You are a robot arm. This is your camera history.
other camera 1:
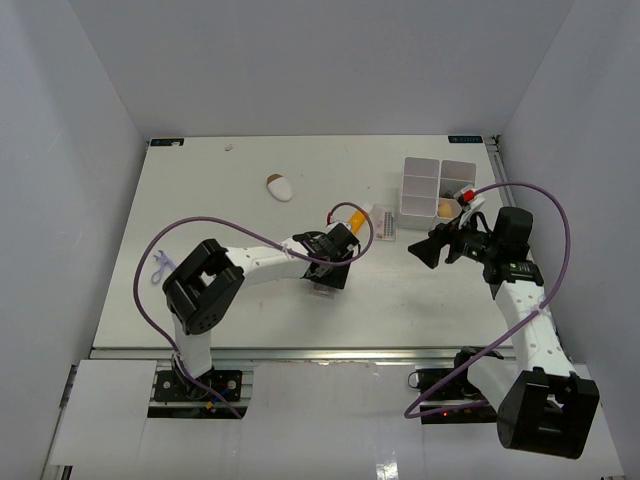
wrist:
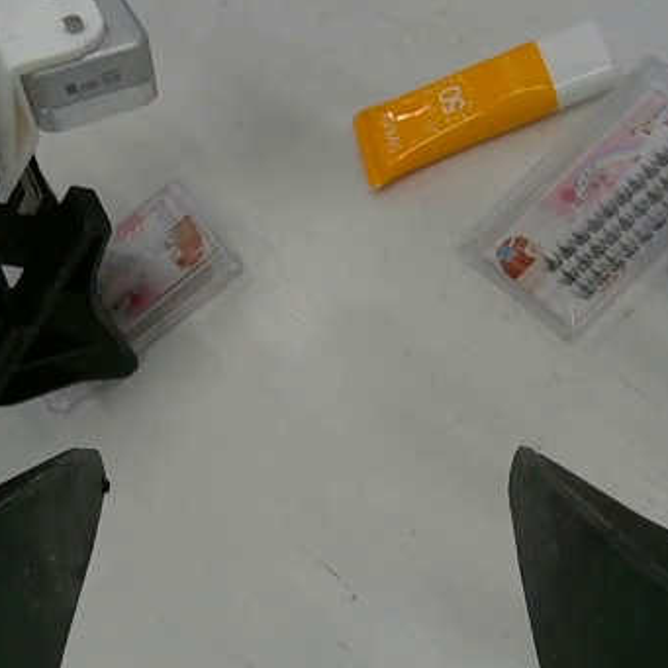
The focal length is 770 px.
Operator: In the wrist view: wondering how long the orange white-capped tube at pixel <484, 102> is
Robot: close to 0.115 m
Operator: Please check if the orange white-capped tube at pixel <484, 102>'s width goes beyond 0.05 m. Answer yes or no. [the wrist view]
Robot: No
